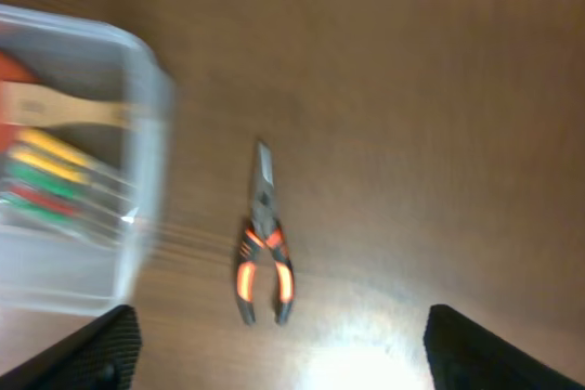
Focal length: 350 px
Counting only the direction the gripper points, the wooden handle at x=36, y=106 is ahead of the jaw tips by 21.7 cm.
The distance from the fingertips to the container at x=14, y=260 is 34.3 cm.
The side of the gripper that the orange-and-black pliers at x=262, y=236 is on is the left.
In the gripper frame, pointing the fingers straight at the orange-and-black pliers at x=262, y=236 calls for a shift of 1.5 cm to the left and 10.1 cm down.
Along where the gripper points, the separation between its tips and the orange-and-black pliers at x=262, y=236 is 20.8 cm.
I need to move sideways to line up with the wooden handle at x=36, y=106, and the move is 20.0 cm to the left.
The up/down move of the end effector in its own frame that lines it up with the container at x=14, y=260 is 12.4 cm down.
